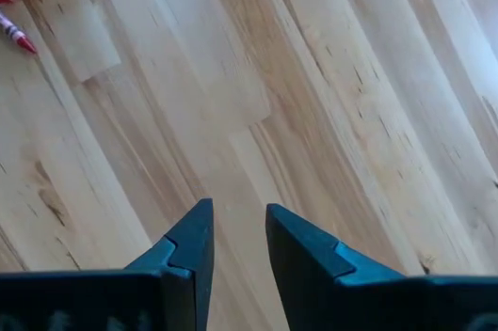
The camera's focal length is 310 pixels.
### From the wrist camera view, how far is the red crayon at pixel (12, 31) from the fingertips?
about 22.5 centimeters

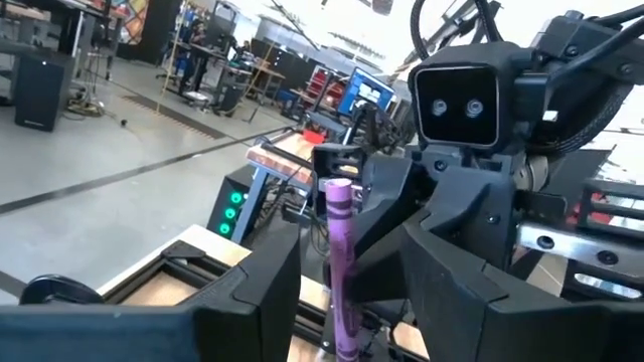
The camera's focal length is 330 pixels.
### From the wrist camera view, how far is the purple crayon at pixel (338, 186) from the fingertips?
about 1.9 centimeters

